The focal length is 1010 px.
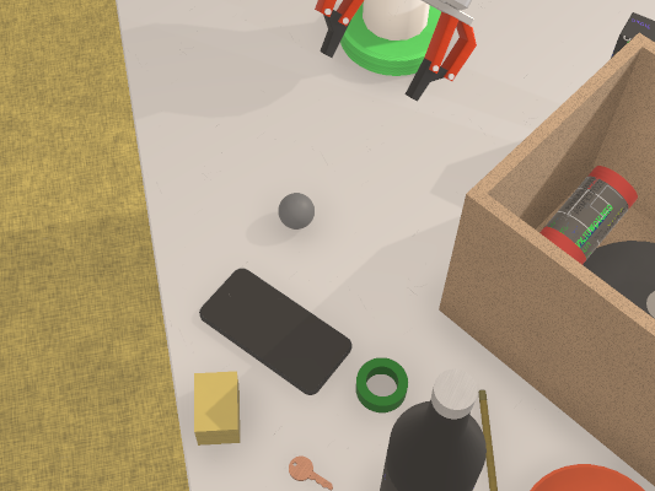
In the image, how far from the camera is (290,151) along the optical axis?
1.16 m

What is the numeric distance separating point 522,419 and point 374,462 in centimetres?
15.5

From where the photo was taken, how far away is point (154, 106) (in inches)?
46.84

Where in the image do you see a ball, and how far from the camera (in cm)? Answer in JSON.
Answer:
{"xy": [296, 211], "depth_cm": 107.3}

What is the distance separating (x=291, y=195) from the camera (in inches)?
42.62

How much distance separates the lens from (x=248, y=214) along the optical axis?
1.11m

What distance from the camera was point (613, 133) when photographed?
106.5 cm

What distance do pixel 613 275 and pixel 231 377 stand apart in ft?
1.37

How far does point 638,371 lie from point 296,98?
1.764 ft

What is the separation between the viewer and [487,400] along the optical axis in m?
1.00

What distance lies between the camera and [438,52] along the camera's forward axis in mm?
751

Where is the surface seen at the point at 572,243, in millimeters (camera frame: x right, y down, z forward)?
(247, -2, 1018)

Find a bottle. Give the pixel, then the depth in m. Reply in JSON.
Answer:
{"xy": [590, 212], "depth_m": 1.023}

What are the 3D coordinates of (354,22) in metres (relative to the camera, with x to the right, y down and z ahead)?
(0.033, -0.270, 1.215)

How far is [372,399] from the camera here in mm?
984

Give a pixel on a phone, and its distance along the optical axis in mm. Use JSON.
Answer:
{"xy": [275, 330], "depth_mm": 1033}

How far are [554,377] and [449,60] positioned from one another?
0.36 metres
